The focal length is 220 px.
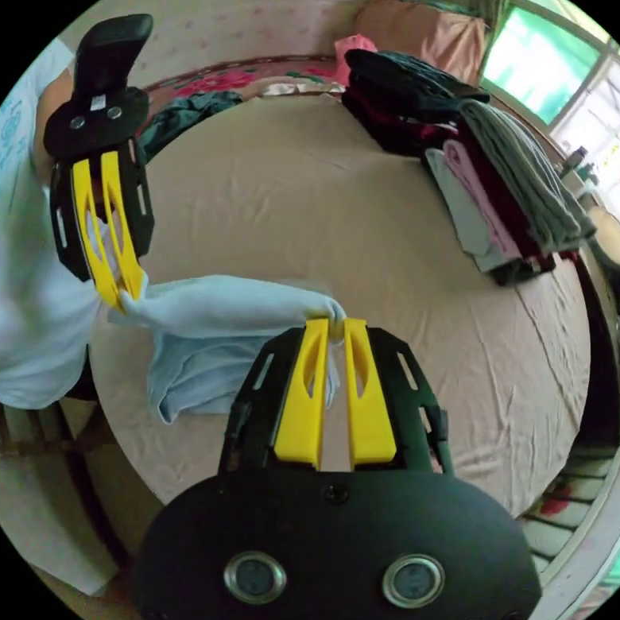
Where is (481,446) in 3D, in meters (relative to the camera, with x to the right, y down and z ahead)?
(0.271, 0.217, 0.244)

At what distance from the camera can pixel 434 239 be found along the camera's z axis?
374 millimetres

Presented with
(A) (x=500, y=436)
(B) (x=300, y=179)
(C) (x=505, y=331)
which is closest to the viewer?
(A) (x=500, y=436)

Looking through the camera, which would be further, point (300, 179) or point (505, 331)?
point (300, 179)

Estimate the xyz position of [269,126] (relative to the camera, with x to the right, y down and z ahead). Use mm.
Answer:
(-122, -501, 492)

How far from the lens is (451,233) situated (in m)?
0.385

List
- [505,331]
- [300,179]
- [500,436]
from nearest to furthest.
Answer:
[500,436], [505,331], [300,179]

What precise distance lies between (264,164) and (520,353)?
65.6cm

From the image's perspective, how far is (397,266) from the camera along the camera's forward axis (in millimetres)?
346

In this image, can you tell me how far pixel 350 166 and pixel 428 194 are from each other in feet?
0.619

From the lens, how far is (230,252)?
34.0 centimetres

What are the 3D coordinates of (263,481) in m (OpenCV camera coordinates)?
(-0.013, 0.043, 0.046)

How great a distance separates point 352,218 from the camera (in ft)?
1.239

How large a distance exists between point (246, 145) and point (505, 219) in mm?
590

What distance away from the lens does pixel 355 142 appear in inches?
18.79

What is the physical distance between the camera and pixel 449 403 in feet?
0.886

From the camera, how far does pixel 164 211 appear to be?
0.371m

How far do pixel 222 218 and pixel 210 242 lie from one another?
0.182 feet

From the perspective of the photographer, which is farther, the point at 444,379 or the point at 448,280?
the point at 448,280

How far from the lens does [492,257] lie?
0.333m

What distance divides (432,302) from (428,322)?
3.7 centimetres

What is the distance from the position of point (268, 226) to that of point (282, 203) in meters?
0.058

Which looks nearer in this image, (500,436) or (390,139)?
(500,436)
